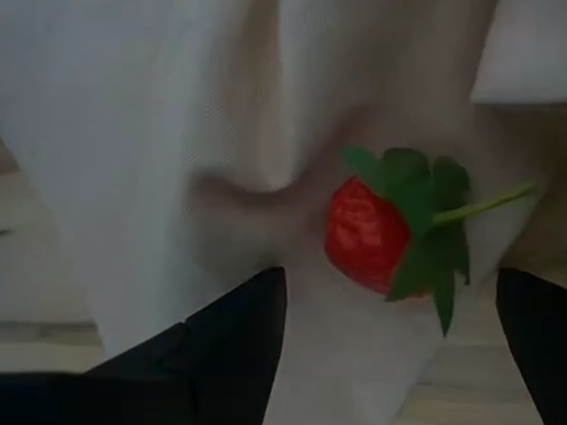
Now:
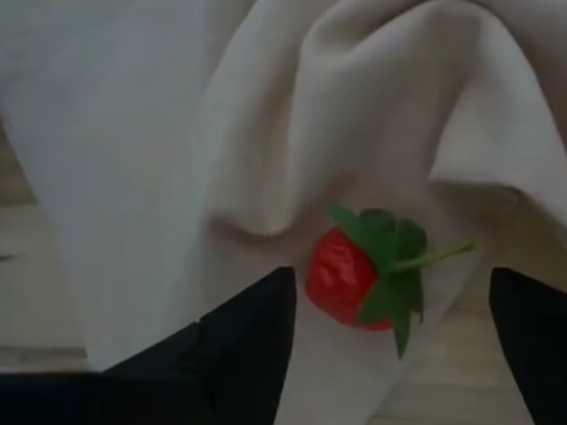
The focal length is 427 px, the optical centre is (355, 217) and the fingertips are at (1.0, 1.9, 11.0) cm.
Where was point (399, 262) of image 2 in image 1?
[438, 215]
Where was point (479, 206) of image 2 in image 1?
[537, 131]
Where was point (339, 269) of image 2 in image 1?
[360, 229]
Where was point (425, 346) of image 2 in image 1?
[472, 307]
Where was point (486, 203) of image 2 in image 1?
[545, 126]
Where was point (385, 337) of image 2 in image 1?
[423, 304]
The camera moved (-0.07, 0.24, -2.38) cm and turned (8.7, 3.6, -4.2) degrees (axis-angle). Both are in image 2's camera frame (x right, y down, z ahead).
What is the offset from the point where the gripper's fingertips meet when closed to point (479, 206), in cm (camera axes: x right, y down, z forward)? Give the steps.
Match in image 1: (537, 131)
Lens distortion: small
Without the rotation = (537, 131) rotated by (-8.7, -3.6, 4.2) degrees = (507, 210)
Disparity in x = 507 - 479 = 28 px
Pixels from centre = 507 - 355 = 152 px
Depth = (focal length * move right - pixels from centre * move ahead) / disparity = (427 * (-0.07) - 152 * (-2.38)) / 28 = (-29.89 - (-361.76)) / 28 = 331.87 / 28 = 11.9 cm
Right of the camera = (x - centre x) * depth / focal length = (479 - 355) * 11.9 / 427 = 3.5 cm
Down from the camera = (y - centre y) * depth / focal length = (206 - 217) * 11.9 / 427 = -0.3 cm
From the fingertips = (right, down, depth) - fingertips = (3.5, -0.3, 11.9) - (1.0, 1.9, 11.0) = (2.5, -2.2, 0.9) cm
Would the fingertips close on that exact spot? no
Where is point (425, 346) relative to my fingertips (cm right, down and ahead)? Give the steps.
Match in image 1: (472, 307)
Lens distortion: small
Without the rotation = (472, 307) rotated by (-8.7, -3.6, 4.2) degrees = (439, 383)
Disparity in y = 383 - 346 = 37 px
Pixels from centre = 383 - 217 = 166 px
Depth = (focal length * move down - pixels from centre * move ahead) / disparity = (427 * 0.24 - 166 * (-2.38)) / 37 = (102.48 - (-395.08)) / 37 = 497.56 / 37 = 13.4 cm
Right of the camera = (x - centre x) * depth / focal length = (425 - 355) * 13.4 / 427 = 2.2 cm
Down from the camera = (y - centre y) * depth / focal length = (346 - 217) * 13.4 / 427 = 4.0 cm
From the fingertips = (right, down, depth) - fingertips = (2.2, 4.0, 13.4) - (1.0, 1.9, 11.0) = (1.2, 2.1, 2.4) cm
Would the fingertips close on that exact spot? no
